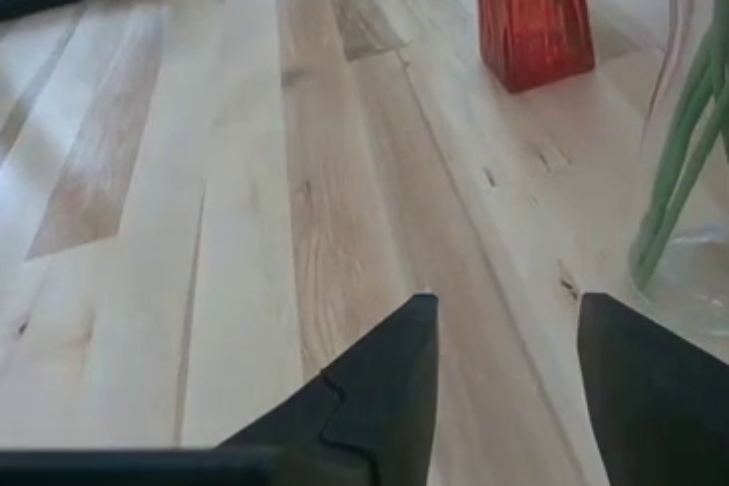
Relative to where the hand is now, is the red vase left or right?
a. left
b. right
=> b.
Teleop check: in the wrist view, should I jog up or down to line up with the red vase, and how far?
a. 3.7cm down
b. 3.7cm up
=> b.
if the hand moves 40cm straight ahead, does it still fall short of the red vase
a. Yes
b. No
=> b.
